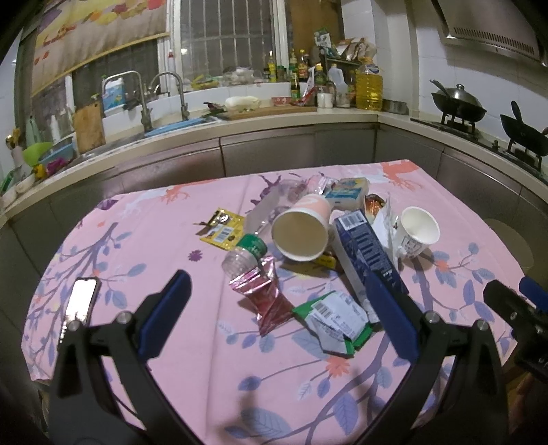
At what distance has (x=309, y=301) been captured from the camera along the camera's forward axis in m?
0.23

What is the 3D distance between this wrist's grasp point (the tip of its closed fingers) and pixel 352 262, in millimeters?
125

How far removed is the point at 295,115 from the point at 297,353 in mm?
740

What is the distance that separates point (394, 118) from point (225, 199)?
0.83 metres

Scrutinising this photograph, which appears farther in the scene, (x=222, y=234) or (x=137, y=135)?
(x=137, y=135)

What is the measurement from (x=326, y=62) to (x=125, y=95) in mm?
1172

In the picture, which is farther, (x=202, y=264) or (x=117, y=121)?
(x=117, y=121)

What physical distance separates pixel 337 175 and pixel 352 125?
1.564 ft

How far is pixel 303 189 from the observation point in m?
0.43

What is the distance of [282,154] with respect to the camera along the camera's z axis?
78.2 cm

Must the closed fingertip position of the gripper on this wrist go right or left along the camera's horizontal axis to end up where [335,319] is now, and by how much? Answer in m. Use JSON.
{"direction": "right", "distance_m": 0.063}

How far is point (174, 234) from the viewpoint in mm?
371

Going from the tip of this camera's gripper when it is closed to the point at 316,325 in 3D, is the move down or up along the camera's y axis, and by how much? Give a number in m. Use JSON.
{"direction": "down", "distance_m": 0.080}

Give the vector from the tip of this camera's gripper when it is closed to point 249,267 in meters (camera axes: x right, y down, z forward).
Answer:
(-0.033, 0.027, 0.121)

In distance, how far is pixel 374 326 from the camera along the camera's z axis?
0.21 meters

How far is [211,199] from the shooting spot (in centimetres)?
47.0

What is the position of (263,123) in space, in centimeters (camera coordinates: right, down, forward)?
(-4.8, -32.6, 68.8)

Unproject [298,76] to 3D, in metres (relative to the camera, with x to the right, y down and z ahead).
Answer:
(0.137, -0.896, 1.131)

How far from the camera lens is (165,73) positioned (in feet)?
2.48

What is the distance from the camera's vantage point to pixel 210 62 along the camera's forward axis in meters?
1.01

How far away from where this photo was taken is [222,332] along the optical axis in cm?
21.7

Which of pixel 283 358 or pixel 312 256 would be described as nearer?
pixel 283 358

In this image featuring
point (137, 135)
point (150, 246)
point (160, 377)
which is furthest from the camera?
point (137, 135)

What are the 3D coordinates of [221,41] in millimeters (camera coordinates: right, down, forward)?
(-361, -1143, 988)

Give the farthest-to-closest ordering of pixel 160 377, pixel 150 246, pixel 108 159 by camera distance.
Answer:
pixel 108 159
pixel 150 246
pixel 160 377

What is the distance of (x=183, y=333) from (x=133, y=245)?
0.765 ft

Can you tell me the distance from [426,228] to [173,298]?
1.108 ft
